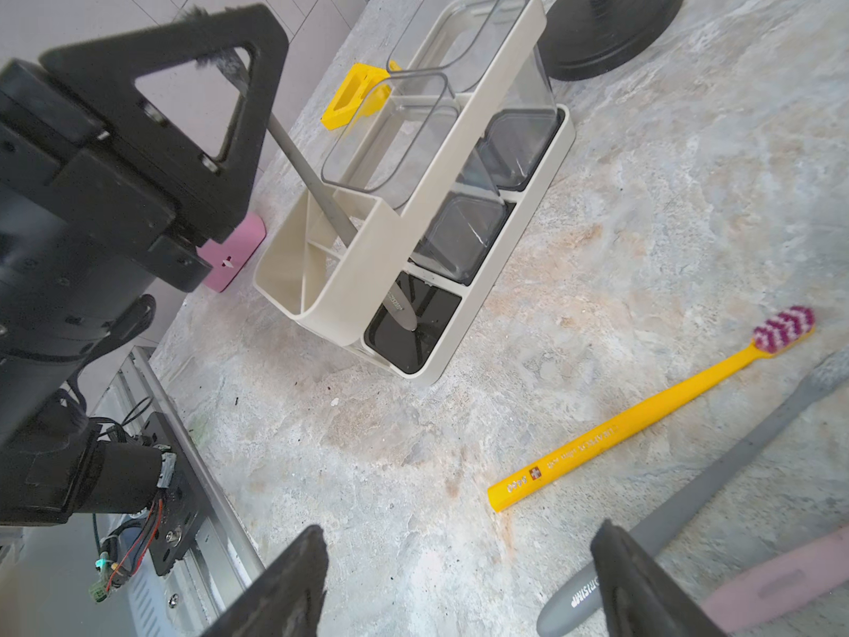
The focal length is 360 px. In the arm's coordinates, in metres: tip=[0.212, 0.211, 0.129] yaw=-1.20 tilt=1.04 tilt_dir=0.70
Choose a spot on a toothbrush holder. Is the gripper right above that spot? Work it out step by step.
Toothbrush holder: at (386, 237)
Going straight down, the gripper lands at: (574, 542)
Error right in the picture ≈ -0.054 m
Error up in the picture ≈ 0.132 m
Picture right, in the arm's axes = (cos(yaw), sin(yaw)) = (cos(-1.20), sin(-1.20)) = (0.362, -0.932)
Picture up, in the arm's axes = (-sin(yaw), cos(yaw)) = (0.932, 0.362)
Move = error right × picture right + error up × picture up = -0.054 × (0.362, -0.932) + 0.132 × (0.932, 0.362) = (0.103, 0.098) m
New position = tip + move = (0.212, 0.211) + (0.103, 0.098) = (0.315, 0.309) m
Length of the move = √(0.103² + 0.098²) = 0.142 m
Lined up (within 0.02 m)? 0.142 ≥ 0.02, so no
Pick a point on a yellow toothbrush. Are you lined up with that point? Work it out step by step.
Yellow toothbrush: at (630, 430)
Going straight down, the gripper lands at: (574, 542)
Error right in the picture ≈ 0.037 m
Error up in the picture ≈ 0.049 m
Picture right, in the arm's axes = (cos(yaw), sin(yaw)) = (cos(-1.20), sin(-1.20)) = (0.362, -0.932)
Picture up, in the arm's axes = (-sin(yaw), cos(yaw)) = (0.932, 0.362)
Move = error right × picture right + error up × picture up = 0.037 × (0.362, -0.932) + 0.049 × (0.932, 0.362) = (0.059, -0.017) m
New position = tip + move = (0.212, 0.211) + (0.059, -0.017) = (0.271, 0.194) m
Length of the move = √(0.059² + (-0.017)²) = 0.061 m
Lined up (within 0.02 m)? 0.061 ≥ 0.02, so no
